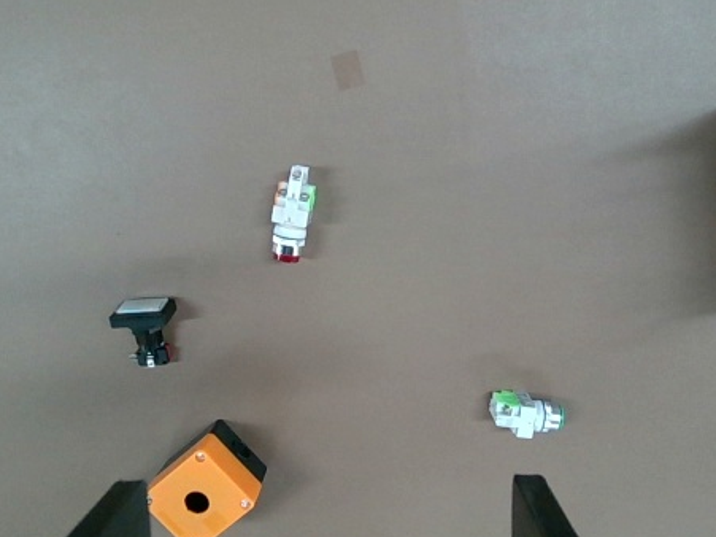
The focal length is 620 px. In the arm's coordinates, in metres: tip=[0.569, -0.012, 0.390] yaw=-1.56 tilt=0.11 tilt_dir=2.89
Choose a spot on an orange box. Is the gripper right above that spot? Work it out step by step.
Orange box: at (207, 485)
Going straight down, the gripper lands at: (374, 243)
Offset right in the picture ≈ -0.145 m
Offset up in the picture ≈ -0.197 m
Picture right, in the arm's axes = (cos(yaw), sin(yaw)) = (cos(-1.56), sin(-1.56)) = (0.011, -1.000)
Picture up, in the arm's axes = (-sin(yaw), cos(yaw)) = (1.000, 0.011)
Move = offset right × picture right + offset up × picture up = -0.145 × (0.011, -1.000) + (-0.197) × (1.000, 0.011) = (-0.199, 0.143) m
New position = tip + move = (0.569, -0.012) + (-0.199, 0.143) = (0.370, 0.131) m
Length of the move = √((-0.199)² + 0.143²) = 0.245 m
Lined up (within 0.02 m)? 0.245 ≥ 0.02, so no
